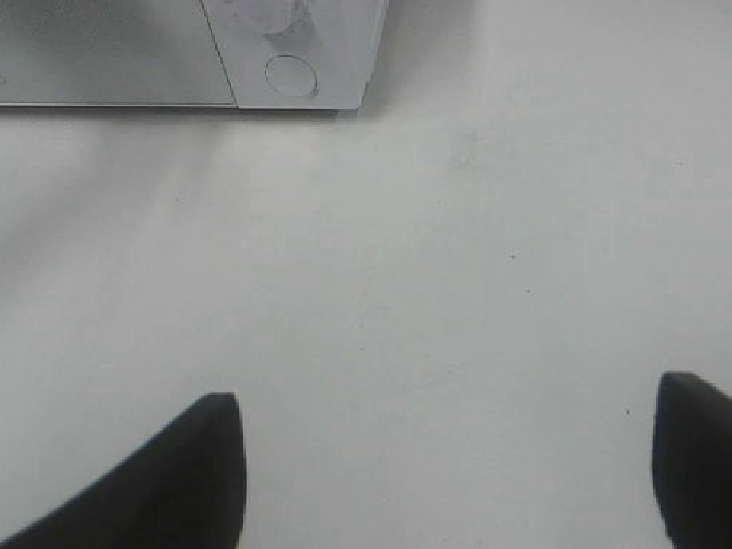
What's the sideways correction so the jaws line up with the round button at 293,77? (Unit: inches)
left: 3.6
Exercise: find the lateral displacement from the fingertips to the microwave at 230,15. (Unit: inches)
left: 4.9
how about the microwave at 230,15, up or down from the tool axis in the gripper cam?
up
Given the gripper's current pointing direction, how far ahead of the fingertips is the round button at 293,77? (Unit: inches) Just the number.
16.5
